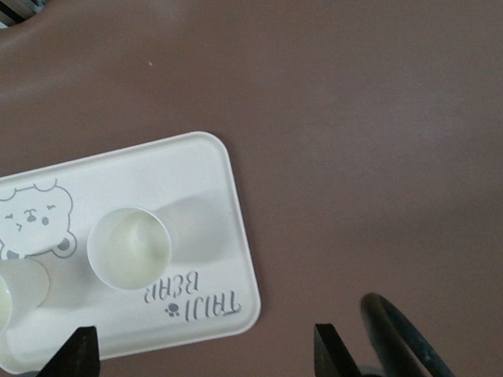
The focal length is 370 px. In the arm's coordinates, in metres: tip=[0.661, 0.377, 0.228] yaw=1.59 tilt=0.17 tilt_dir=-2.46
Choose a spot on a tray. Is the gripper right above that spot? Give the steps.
Tray: pixel (175, 176)
Where the gripper would land: (240, 255)
Gap right in the image ≈ -0.069 m
Gap up in the image ≈ 0.086 m
Image right, in the arm's axes = (cos(yaw), sin(yaw)) = (cos(1.59), sin(1.59)) = (-0.019, 1.000)
Image up, in the arm's axes = (-sin(yaw), cos(yaw)) = (-1.000, -0.019)
Move = gap right × image right + gap up × image up = -0.069 × (-0.019, 1.000) + 0.086 × (-1.000, -0.019) = (-0.085, -0.071) m
Goal = tip + move = (0.661, 0.377) + (-0.085, -0.071) = (0.576, 0.306) m
Distance to move = √((-0.085)² + (-0.071)²) = 0.111 m
Lined up (within 0.02 m)? 0.111 ≥ 0.02, so no
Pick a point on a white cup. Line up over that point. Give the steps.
White cup: pixel (129, 247)
Where the gripper would land: (240, 255)
Gap right in the image ≈ -0.123 m
Gap up in the image ≈ 0.008 m
Image right, in the arm's axes = (cos(yaw), sin(yaw)) = (cos(1.59), sin(1.59)) = (-0.019, 1.000)
Image up, in the arm's axes = (-sin(yaw), cos(yaw)) = (-1.000, -0.019)
Move = gap right × image right + gap up × image up = -0.123 × (-0.019, 1.000) + 0.008 × (-1.000, -0.019) = (-0.006, -0.123) m
Goal = tip + move = (0.661, 0.377) + (-0.006, -0.123) = (0.655, 0.254) m
Distance to move = √((-0.006)² + (-0.123)²) = 0.123 m
Lined up to begin with (within 0.02 m)? 0.123 ≥ 0.02, so no
